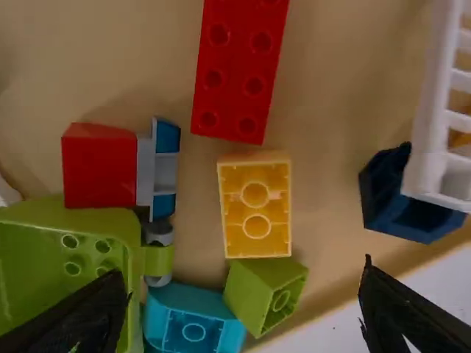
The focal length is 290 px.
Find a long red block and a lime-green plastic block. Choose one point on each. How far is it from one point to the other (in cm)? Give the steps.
Long red block: pixel (237, 81), depth ~ 11.5 cm
Lime-green plastic block: pixel (255, 293), depth ~ 14.3 cm
Gap across the image ~ 9.7 cm
Depth gap = 14.3 - 11.5 = 2.8 cm
Distance = sqrt(gap across the image**2 + depth gap**2) = sqrt(9.7**2 + 2.8**2) = 10.1 cm
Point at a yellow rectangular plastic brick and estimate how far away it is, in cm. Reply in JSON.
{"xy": [256, 209], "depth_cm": 13.2}
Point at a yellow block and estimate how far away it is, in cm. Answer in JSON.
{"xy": [256, 232], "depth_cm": 13.6}
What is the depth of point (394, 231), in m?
0.125
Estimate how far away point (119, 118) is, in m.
0.143
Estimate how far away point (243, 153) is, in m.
0.140
